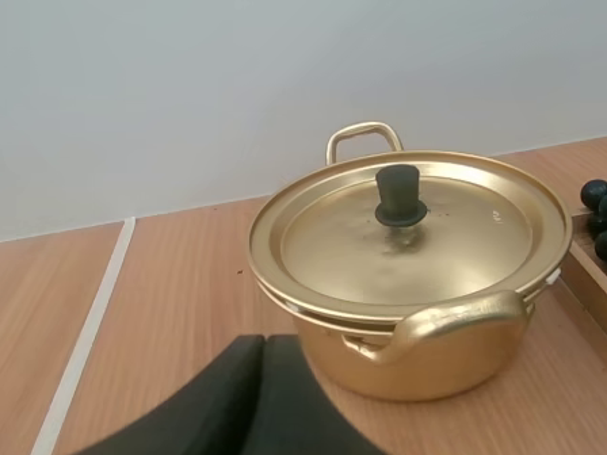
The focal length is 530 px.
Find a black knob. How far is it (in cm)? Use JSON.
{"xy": [399, 210], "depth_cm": 27.7}
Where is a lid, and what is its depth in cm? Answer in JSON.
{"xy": [366, 241], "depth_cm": 27.1}
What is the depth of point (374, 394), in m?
0.272
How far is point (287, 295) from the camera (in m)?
0.246
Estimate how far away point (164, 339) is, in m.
0.343
